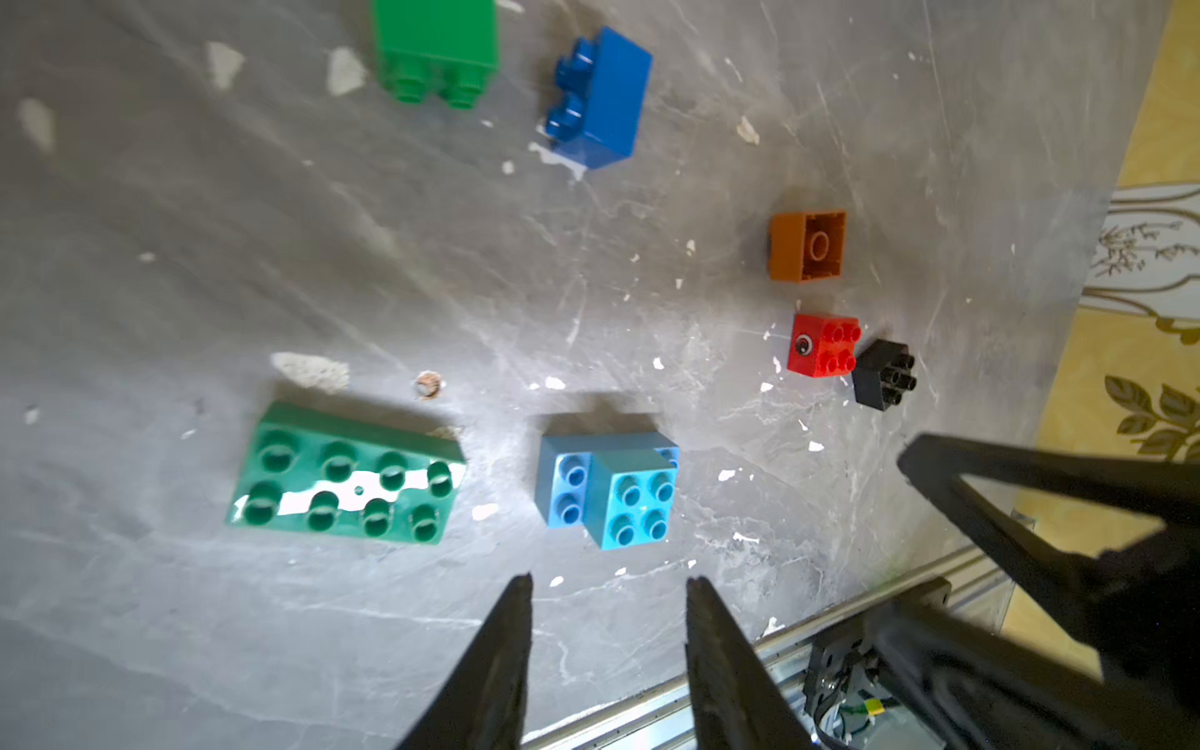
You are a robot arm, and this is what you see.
Suppose the green brick near (335, 475) gets carried past the blue square brick near (602, 79) to its far side. Would it go right or left across the image?

Right

Reading the image from right to left, which do you come to first, the orange brick near (806, 235) or the blue square brick near (602, 79)?

The orange brick

If the orange brick near (806, 235) were picked up and set down right beside the green brick near (335, 475), would it have moved mostly away from the camera or toward the camera?

Toward the camera

Suppose the image is cut down the middle and the two halves trade places. Would the orange brick near (806, 235) then sit in the right-hand half?

No

